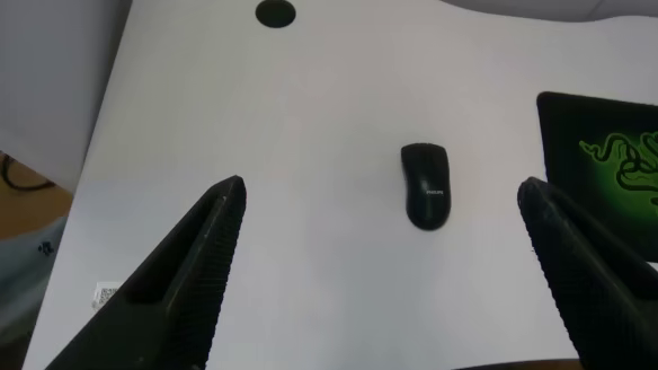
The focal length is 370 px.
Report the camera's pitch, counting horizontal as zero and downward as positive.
67°
